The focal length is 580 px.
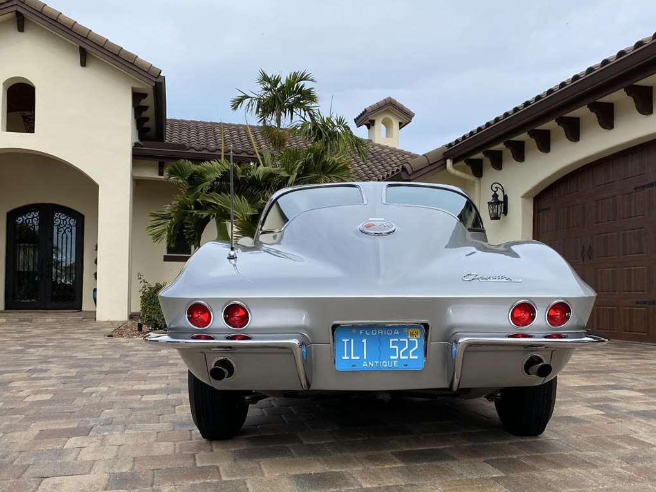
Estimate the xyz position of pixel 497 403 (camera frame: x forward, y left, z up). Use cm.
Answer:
(302, -92, -85)

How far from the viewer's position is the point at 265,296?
2249 millimetres

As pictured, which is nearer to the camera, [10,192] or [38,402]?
[38,402]

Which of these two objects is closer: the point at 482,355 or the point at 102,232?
the point at 482,355

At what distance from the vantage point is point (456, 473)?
235cm

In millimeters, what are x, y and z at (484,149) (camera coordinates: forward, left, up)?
(10015, -2747, 1695)

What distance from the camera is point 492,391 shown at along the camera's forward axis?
256 centimetres

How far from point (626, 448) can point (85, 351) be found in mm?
6012

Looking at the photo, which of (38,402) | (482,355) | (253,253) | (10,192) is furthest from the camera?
(10,192)

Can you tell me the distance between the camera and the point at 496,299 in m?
2.23

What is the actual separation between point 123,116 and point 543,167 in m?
8.01

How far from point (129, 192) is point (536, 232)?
7.63 metres

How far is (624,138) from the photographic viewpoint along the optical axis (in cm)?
750

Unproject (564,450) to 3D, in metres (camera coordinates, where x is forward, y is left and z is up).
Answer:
(2.65, -1.14, -0.98)

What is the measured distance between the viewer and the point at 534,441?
9.26 ft

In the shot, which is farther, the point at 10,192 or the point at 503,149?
the point at 10,192

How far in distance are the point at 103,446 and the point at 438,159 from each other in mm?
9424

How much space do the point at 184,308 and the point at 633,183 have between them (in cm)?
713

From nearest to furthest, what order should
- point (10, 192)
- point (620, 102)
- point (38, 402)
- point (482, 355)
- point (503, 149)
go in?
point (482, 355) < point (38, 402) < point (620, 102) < point (503, 149) < point (10, 192)

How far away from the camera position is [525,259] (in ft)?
8.22

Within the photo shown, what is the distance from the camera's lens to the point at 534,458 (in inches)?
100.0

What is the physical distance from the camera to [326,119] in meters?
10.2

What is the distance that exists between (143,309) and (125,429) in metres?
6.76
